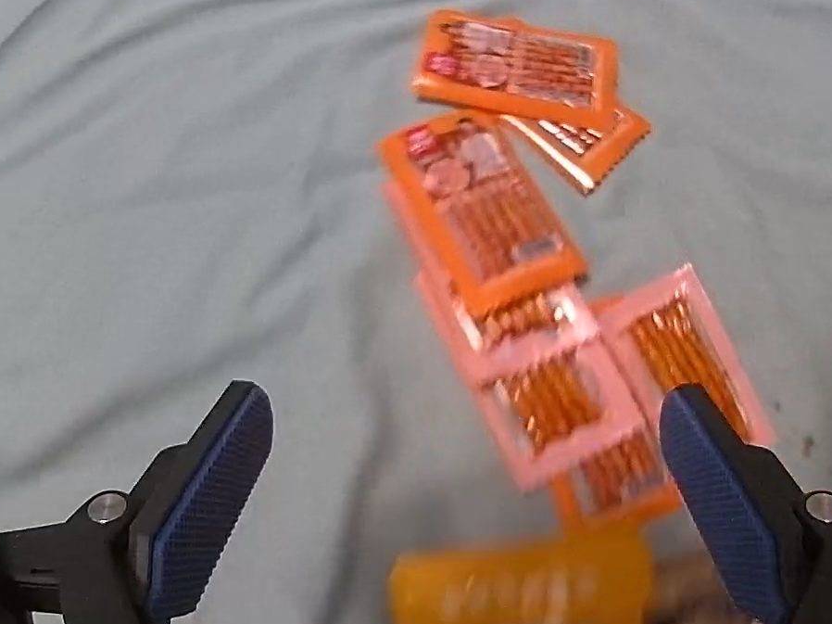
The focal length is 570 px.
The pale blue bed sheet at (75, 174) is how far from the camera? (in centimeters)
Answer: It's 26.0cm away.
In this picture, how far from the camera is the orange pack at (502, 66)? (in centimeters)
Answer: Depth: 30.5cm.
